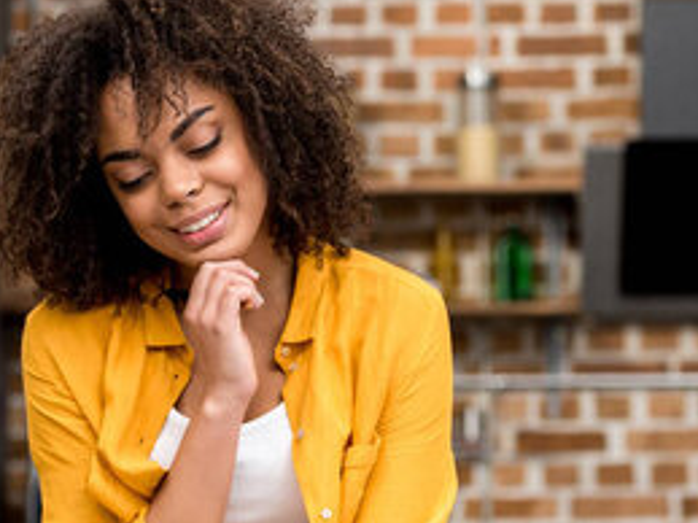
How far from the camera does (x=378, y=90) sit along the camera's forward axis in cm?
537

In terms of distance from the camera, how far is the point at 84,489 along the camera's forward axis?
6.52 ft

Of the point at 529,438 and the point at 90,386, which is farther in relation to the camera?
the point at 529,438

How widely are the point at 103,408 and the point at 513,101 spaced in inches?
138

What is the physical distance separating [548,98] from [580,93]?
9cm

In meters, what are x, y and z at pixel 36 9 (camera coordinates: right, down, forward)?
(-0.86, -0.69, 5.38)

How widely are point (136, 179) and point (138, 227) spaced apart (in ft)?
0.16

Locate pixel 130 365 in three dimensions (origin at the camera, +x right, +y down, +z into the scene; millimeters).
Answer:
(-224, 106, 2001)

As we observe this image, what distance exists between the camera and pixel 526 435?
526 centimetres

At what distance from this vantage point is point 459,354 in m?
5.24

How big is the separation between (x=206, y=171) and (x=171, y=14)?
17 cm

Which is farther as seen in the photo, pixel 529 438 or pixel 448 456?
pixel 529 438

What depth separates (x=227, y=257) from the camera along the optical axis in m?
1.96

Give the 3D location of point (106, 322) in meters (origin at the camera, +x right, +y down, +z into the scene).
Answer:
(-0.25, 0.06, 2.04)

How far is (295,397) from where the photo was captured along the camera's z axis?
199cm

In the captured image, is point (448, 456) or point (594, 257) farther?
point (594, 257)

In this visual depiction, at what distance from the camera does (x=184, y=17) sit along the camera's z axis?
6.47ft

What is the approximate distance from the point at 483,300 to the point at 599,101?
0.65 m

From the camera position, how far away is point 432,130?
5.36 m

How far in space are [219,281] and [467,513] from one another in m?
3.44

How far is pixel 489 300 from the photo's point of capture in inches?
205
